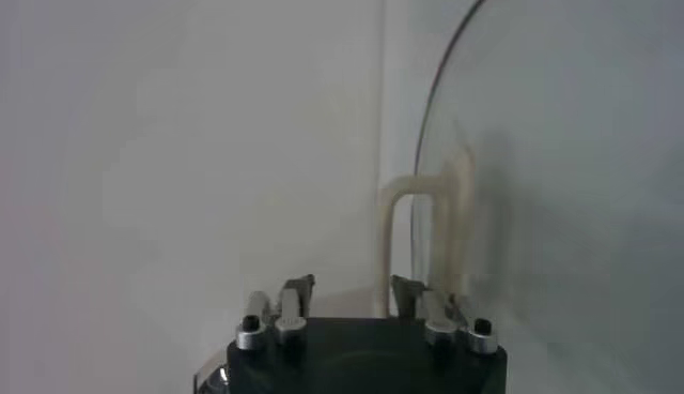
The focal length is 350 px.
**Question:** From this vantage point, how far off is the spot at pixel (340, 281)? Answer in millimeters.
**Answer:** 576 millimeters

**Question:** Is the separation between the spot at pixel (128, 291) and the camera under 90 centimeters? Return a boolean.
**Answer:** True

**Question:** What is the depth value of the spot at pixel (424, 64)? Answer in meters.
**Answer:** 0.30 meters

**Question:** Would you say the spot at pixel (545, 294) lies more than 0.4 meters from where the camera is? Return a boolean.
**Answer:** False

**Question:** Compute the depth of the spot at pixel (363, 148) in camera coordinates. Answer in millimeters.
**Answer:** 508 millimeters

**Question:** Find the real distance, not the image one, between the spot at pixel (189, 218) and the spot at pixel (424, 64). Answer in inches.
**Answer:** 16 inches

